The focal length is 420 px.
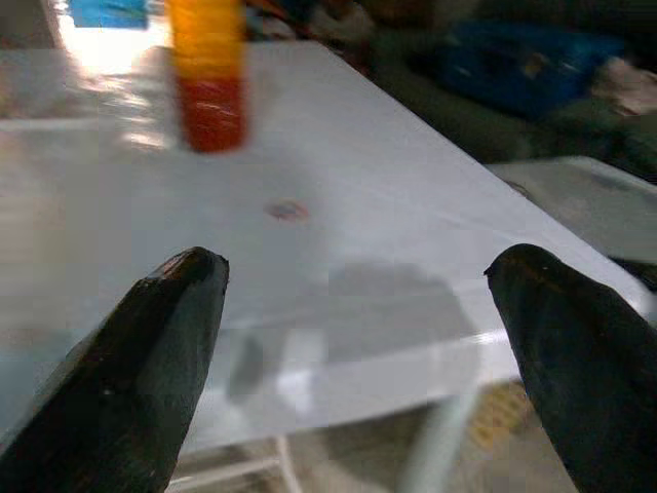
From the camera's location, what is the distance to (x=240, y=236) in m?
0.24

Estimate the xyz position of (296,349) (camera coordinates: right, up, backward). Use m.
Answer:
(-0.013, -0.045, -0.174)

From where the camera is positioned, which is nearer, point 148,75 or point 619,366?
point 619,366

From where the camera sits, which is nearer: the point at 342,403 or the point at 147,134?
the point at 342,403

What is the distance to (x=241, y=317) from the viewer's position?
187mm

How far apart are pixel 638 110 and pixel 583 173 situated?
0.28 meters

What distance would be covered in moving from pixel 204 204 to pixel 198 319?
0.20 metres

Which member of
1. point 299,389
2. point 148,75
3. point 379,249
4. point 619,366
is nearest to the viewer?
point 619,366

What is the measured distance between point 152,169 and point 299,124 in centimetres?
14.9

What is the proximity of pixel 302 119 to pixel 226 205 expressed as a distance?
18.1cm

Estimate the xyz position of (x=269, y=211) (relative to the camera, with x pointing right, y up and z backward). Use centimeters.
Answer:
(-3.7, 2.0, -26.4)

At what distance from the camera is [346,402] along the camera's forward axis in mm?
166

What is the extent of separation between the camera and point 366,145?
361mm

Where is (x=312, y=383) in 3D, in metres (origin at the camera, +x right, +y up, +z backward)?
(-0.006, -0.055, -0.162)

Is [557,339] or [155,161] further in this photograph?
[155,161]

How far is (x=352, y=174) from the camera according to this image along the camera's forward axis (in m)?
0.31

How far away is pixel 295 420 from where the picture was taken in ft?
0.53

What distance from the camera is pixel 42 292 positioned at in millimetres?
196

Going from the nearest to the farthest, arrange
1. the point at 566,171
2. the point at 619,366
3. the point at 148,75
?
the point at 619,366 → the point at 148,75 → the point at 566,171

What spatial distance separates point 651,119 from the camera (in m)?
1.00

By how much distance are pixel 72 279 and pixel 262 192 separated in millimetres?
126

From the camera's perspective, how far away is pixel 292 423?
0.534 feet
